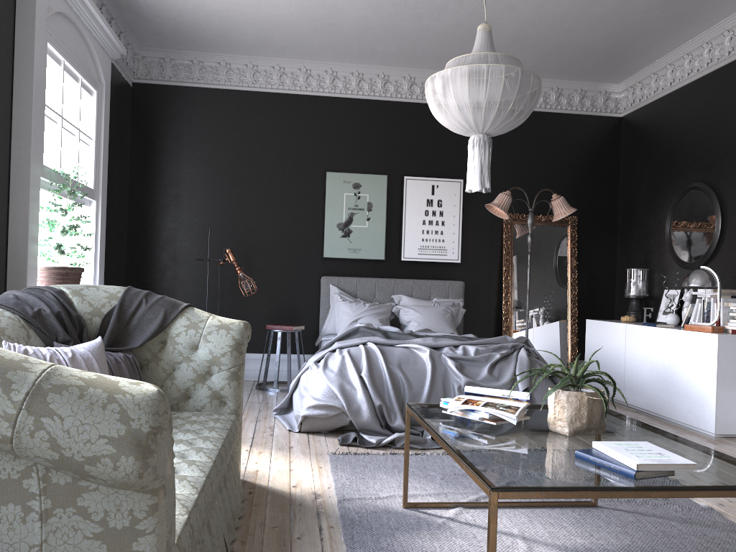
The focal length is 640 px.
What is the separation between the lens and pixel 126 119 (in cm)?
740

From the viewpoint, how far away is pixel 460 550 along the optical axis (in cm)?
287

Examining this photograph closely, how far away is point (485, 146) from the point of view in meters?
4.28

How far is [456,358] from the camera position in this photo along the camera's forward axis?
5.35 metres

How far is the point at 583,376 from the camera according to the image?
2776 mm

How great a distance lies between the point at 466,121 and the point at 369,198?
3.75m

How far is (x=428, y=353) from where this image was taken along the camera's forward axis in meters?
5.31

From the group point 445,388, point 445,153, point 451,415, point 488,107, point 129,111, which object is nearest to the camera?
point 451,415

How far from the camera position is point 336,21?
6580 mm

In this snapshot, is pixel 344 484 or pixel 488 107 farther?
pixel 488 107

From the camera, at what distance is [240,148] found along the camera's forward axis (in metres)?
7.74

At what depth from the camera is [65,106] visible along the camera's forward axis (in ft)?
17.0

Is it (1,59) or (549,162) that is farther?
(549,162)

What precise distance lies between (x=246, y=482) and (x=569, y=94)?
21.8 ft

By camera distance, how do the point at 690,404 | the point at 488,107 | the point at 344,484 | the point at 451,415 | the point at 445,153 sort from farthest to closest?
1. the point at 445,153
2. the point at 690,404
3. the point at 488,107
4. the point at 344,484
5. the point at 451,415

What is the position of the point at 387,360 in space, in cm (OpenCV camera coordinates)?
(16, 59, 528)

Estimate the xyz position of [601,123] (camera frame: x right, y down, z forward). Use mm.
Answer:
(3053, -2159, 8315)

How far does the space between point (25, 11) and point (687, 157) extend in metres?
6.38

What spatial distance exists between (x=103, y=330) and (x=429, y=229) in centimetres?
510

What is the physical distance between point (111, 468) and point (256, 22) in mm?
6250

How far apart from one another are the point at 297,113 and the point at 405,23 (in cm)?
188

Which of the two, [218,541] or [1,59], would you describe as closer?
[218,541]

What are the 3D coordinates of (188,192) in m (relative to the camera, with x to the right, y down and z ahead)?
(-2.16, -1.15, 7.67)
